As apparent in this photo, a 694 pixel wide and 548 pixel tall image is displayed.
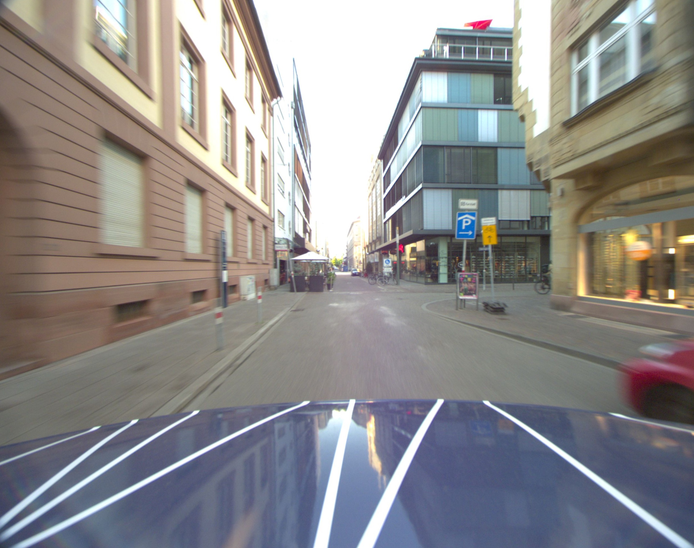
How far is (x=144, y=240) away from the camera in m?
6.15

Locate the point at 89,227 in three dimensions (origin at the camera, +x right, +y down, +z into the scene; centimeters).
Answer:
(-456, -83, 470)

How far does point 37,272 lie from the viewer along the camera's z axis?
393 cm

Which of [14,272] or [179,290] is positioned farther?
[179,290]

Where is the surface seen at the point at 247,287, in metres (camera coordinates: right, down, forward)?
(-4.44, 0.60, 11.76)

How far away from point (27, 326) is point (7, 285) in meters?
0.67

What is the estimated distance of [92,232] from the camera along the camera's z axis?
4.76 meters

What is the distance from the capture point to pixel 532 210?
1992 cm

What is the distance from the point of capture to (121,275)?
5.40 meters

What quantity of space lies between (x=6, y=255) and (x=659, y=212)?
48.2ft

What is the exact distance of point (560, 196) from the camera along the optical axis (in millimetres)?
7845

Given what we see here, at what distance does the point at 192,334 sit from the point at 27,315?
9.35 ft

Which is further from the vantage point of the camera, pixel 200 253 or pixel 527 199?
pixel 527 199

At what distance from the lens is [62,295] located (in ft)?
14.0

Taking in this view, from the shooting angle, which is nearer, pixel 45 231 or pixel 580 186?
pixel 45 231

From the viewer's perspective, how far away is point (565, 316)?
7.62 meters

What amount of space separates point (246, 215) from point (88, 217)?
8328 mm

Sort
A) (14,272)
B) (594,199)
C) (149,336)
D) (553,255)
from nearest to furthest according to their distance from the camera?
(14,272) < (149,336) < (594,199) < (553,255)

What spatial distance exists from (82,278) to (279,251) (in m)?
13.9

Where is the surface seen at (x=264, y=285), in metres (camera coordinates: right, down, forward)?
(-4.94, 0.64, 15.72)

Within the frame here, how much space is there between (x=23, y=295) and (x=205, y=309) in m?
4.89

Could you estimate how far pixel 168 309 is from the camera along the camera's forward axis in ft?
22.4

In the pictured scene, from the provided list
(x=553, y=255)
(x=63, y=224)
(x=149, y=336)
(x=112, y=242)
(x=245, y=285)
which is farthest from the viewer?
(x=245, y=285)
